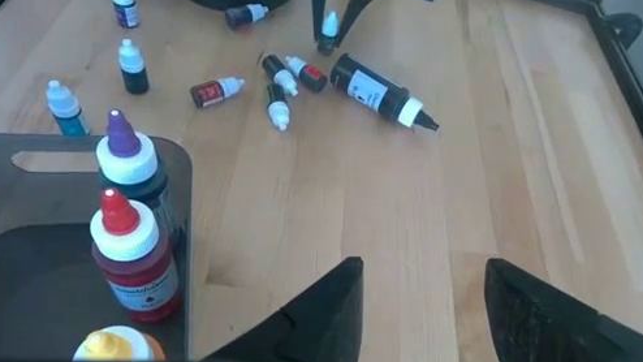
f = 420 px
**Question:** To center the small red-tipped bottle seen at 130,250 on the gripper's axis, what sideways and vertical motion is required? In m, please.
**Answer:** To line the gripper up with the small red-tipped bottle seen at 130,250 in its own frame, it should move 0.134 meters to the left and 0.035 meters down.

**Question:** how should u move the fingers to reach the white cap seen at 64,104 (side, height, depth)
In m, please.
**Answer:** 0.238 meters to the left, 0.024 meters up and 0.212 meters forward to reach the white cap seen at 64,104.

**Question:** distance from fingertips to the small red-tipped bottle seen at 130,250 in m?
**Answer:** I estimate 0.166 meters.

